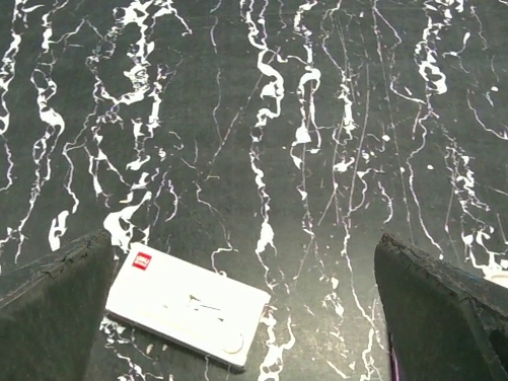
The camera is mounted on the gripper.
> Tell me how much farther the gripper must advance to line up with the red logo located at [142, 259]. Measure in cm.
8.8
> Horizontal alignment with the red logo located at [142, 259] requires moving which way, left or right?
left
